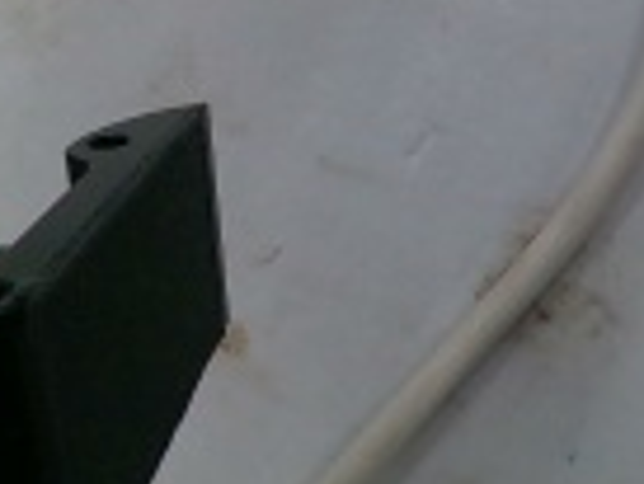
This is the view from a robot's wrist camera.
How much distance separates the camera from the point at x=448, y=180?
Estimated at 18.8 cm.

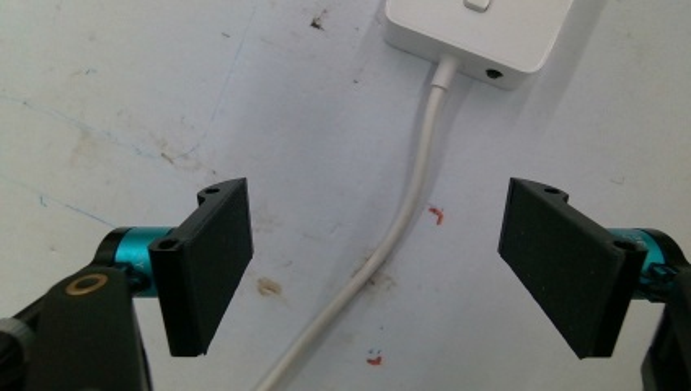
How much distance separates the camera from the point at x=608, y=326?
Estimated at 7.1 cm.

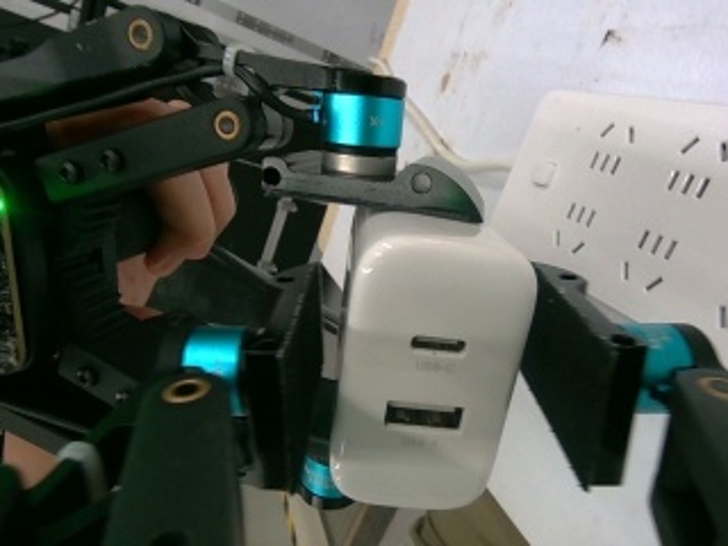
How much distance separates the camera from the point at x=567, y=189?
Estimated at 23.7 cm.

